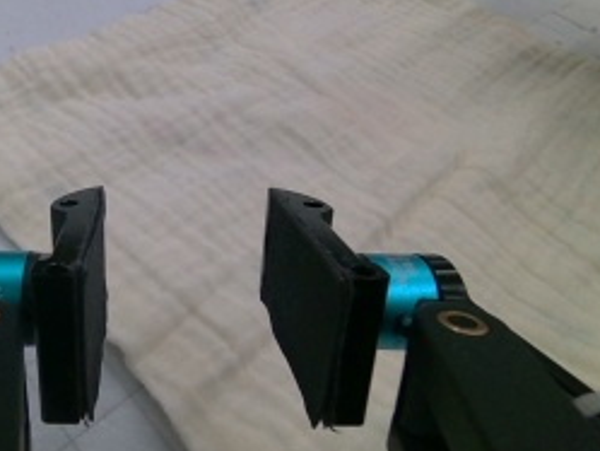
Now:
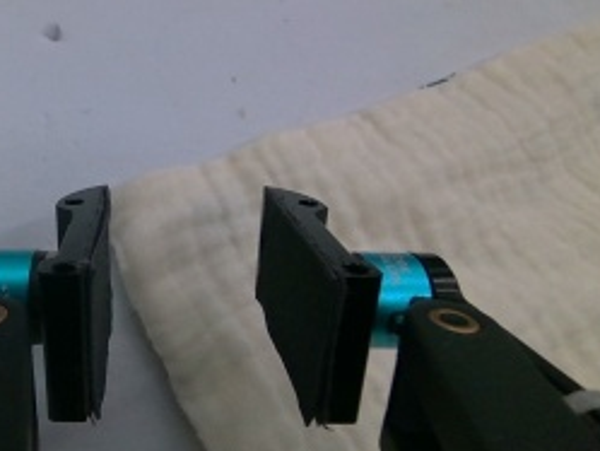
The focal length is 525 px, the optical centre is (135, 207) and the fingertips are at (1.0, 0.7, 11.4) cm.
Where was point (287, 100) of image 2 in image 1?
[43, 36]
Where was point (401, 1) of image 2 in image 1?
out of view
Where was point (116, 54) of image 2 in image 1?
out of view
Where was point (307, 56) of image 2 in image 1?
[58, 12]
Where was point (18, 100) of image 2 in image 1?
out of view
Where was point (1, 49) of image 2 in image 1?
out of view
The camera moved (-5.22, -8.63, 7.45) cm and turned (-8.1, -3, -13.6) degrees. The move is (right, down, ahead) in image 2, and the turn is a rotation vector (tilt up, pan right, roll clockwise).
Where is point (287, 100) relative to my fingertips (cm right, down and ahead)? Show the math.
In image 1: (43, 36)
Lens distortion: small
Corrected for the turn = (43, 36) rotated by (8.1, 3, 13.6) degrees = (120, -64)
Parallax in x = 120 - 287 = -167 px
Pixels from centre = 120 - 135 = -15 px
Depth = (focal length * move right - pixels from centre * move ahead) / parallax = (525 * (-5.22) - (-15) * 7.45) / (-167) = (-2740.5 - (-111.75)) / (-167) = -2628.75 / (-167) = 15.7 cm
Right of the camera = (x - centre x) * depth / focal length = (287 - 135) * 15.7 / 525 = 4.5 cm
Down from the camera = (y - centre y) * depth / focal length = (100 - 207) * 15.7 / 525 = -3.2 cm
Offset = (right, down, depth) - fingertips = (4.5, -3.2, 15.7) - (1.0, 0.7, 11.4) = (3.5, -3.9, 4.3) cm
Between the fingers? no
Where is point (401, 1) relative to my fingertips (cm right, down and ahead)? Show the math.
In image 1: out of view, so can't triangulate
Estimated depth: about 19.1 cm
Right of the camera: about 9.8 cm
Down from the camera: about -7.6 cm
Offset = (right, down, depth) - fingertips = (9.8, -7.6, 19.1) - (1.0, 0.7, 11.4) = (8.8, -8.3, 7.7) cm
Between the fingers? no
